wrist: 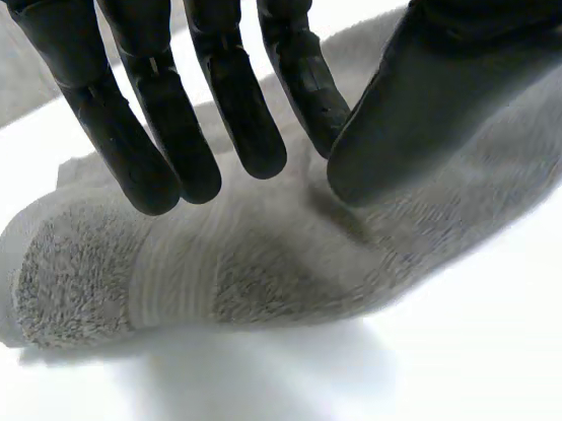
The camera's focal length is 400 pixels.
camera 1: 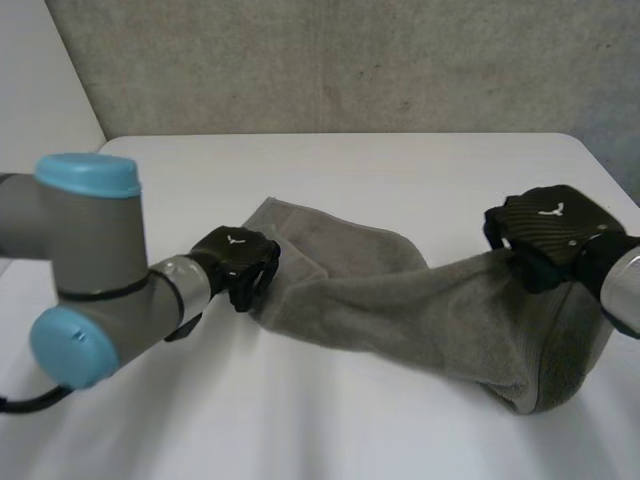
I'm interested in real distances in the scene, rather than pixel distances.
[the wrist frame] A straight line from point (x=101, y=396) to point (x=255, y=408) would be 0.098 metres long.
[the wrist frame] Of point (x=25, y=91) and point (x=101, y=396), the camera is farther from point (x=25, y=91).
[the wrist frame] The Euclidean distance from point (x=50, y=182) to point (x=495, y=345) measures 0.431 metres.
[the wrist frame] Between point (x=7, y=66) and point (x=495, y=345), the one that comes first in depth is point (x=495, y=345).
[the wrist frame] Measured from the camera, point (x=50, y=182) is 0.421 metres away.
